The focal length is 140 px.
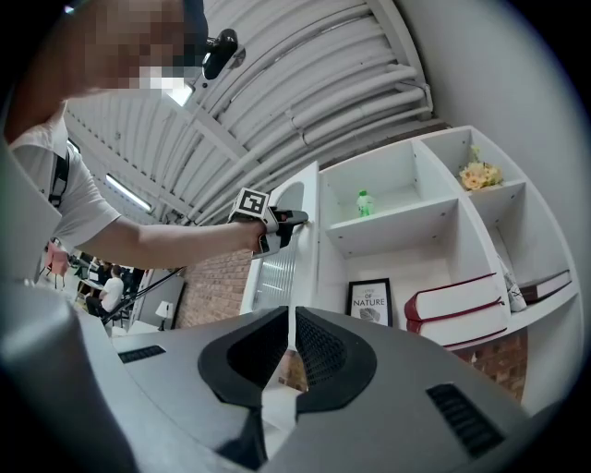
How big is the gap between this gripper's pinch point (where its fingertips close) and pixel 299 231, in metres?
0.34

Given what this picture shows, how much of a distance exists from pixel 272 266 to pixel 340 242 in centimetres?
24.7

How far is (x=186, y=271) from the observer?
2156 mm

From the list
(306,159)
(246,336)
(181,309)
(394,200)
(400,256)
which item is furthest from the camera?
(181,309)

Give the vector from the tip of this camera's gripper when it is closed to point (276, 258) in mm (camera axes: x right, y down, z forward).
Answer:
(-54, 21, 364)

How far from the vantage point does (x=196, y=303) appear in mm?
1372

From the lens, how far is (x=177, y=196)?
2319mm

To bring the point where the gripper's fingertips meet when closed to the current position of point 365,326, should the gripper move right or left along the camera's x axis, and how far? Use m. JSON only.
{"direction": "right", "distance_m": 0.049}

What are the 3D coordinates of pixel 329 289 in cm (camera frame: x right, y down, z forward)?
(10.0, 15.3, 38.2)

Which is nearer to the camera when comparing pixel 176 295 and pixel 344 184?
pixel 344 184

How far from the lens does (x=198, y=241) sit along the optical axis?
0.25 metres

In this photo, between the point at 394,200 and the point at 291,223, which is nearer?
the point at 291,223

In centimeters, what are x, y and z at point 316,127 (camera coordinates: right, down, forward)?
(18.4, -92.0, 99.4)

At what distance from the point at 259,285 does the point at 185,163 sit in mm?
2341

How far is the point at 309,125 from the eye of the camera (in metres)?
0.99

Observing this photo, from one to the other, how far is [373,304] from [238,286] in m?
0.96

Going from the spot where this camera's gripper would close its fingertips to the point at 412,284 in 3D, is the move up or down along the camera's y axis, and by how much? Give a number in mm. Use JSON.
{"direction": "down", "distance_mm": 110}

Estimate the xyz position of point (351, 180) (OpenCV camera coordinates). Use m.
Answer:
(0.264, -0.259, 0.597)

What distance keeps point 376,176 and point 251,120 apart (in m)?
1.42

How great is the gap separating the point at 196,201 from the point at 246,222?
2.90 metres

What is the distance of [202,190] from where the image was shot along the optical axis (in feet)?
7.07

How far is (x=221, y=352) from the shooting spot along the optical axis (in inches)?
1.87

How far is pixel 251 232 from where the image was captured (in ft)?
0.99

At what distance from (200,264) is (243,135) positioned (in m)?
1.81

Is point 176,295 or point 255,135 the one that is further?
point 176,295

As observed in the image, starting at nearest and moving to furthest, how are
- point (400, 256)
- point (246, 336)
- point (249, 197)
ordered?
point (246, 336), point (249, 197), point (400, 256)

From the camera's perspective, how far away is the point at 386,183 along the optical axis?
56.6 centimetres
